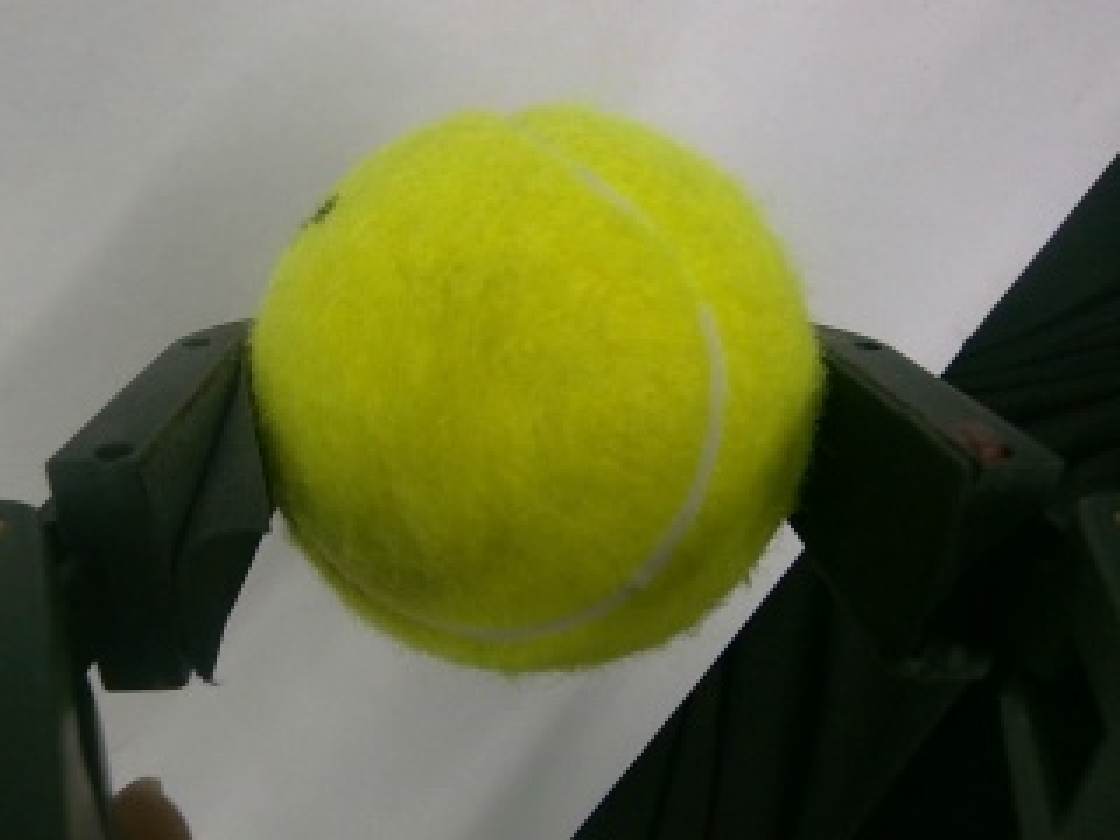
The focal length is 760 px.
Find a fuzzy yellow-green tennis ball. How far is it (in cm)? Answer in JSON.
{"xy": [537, 351], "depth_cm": 6.0}
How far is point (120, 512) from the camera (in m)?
0.067
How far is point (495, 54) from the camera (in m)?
0.155
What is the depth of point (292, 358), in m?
0.068
